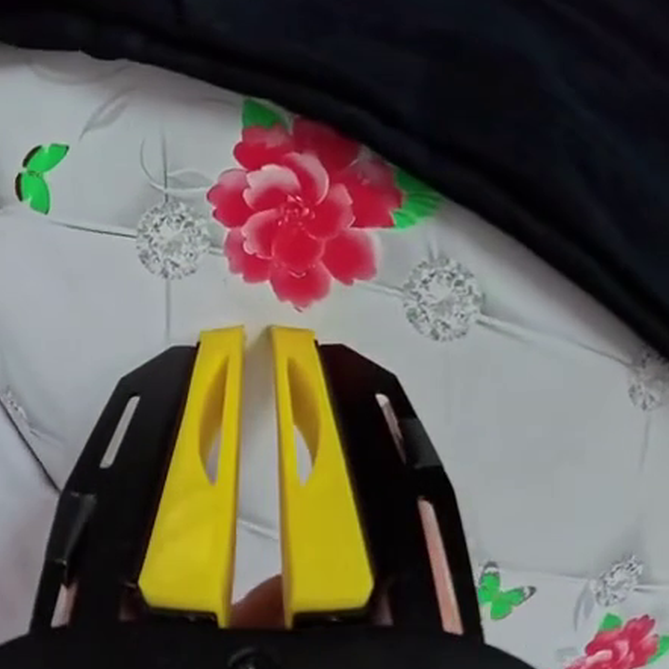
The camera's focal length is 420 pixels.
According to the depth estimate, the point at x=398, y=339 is 0.16 m from the camera.
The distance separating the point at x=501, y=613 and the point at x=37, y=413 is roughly 0.25 m.
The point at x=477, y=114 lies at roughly 0.14 m from the camera.
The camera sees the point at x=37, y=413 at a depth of 0.17 m.
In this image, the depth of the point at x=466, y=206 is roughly 0.15 m.
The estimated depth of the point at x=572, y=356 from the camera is 0.17 m.
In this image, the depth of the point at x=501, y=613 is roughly 0.18 m.
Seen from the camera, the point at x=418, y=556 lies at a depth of 0.07 m.
